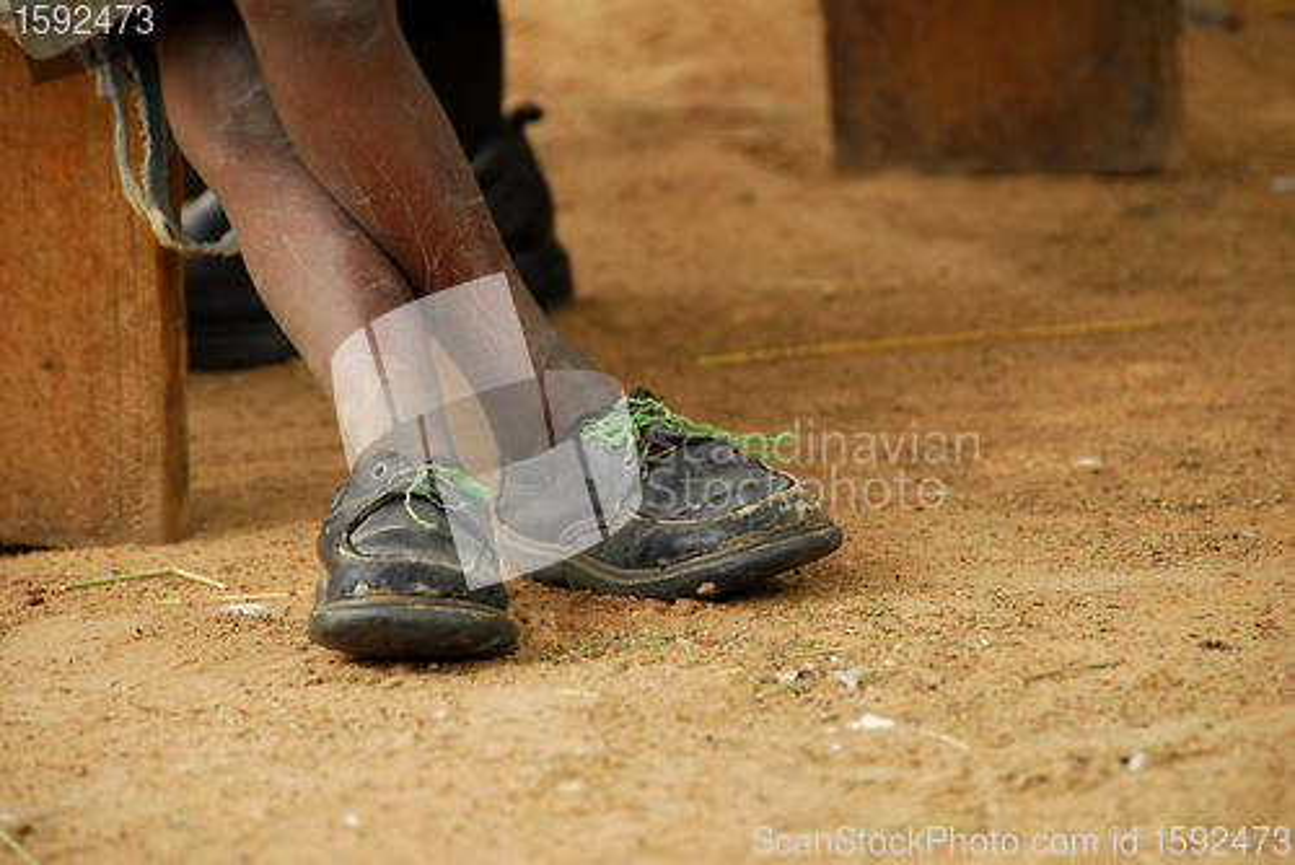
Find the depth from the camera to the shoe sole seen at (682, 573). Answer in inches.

I'd say 49.9 inches.

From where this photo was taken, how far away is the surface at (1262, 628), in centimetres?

About 120.1 centimetres.

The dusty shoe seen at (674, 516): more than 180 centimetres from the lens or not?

No

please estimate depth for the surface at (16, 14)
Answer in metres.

I'd say 1.333 metres.

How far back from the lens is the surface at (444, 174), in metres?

1.324 metres.

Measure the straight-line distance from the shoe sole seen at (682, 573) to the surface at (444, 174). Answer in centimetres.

Roughly 29.5 centimetres.

